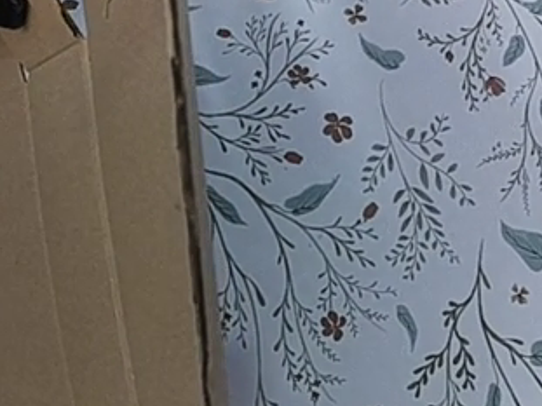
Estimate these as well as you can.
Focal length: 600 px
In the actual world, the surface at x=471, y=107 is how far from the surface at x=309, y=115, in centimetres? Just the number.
9.0

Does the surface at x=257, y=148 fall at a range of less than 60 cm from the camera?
yes

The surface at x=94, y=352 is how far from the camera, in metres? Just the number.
0.214

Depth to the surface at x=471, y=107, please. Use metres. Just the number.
0.315

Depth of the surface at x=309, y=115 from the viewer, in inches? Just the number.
12.6

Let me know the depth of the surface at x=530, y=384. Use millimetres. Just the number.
291

